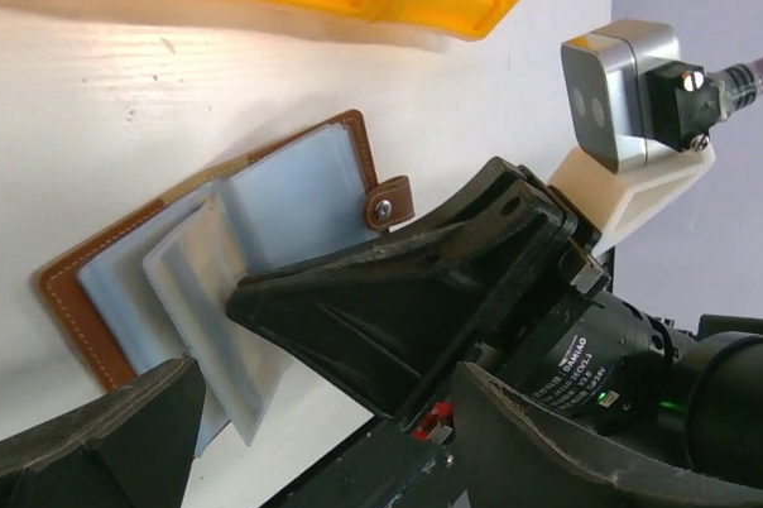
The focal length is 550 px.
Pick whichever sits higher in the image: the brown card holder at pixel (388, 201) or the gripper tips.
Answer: In the image, the brown card holder at pixel (388, 201) appears higher than the gripper tips.
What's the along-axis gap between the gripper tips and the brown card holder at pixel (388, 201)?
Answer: Approx. 5.7 in.
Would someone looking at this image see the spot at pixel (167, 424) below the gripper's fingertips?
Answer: Yes.
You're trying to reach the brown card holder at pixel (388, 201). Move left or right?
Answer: It's right for the brown card holder at pixel (388, 201).
